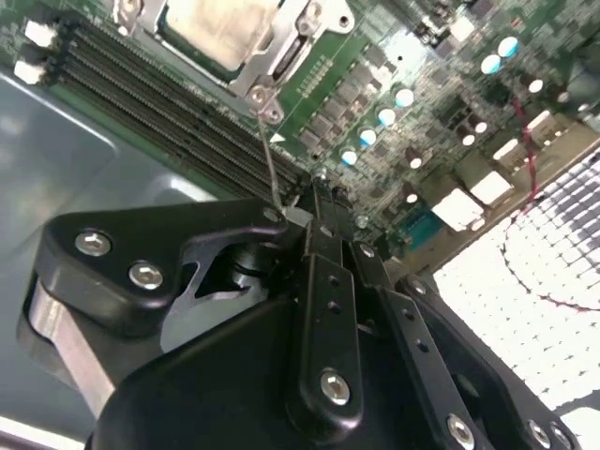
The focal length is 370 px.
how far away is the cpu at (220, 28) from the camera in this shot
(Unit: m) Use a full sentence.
The distance from the camera to the cpu at (220, 28) is 0.167 m.
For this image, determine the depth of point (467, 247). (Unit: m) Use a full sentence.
The camera sees point (467, 247) at a depth of 0.196 m.
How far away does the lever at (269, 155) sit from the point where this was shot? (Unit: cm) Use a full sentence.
Seen from the camera, the lever at (269, 155) lies at a depth of 20.7 cm.
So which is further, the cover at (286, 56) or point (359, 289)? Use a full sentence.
Comparing the cover at (286, 56) with point (359, 289), the object at greater depth is the cover at (286, 56).
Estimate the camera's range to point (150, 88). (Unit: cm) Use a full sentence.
The range from the camera to point (150, 88) is 19.0 cm.
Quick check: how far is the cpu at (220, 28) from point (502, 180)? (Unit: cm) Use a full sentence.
The estimated distance from point (502, 180) to the cpu at (220, 28) is 15.2 cm.
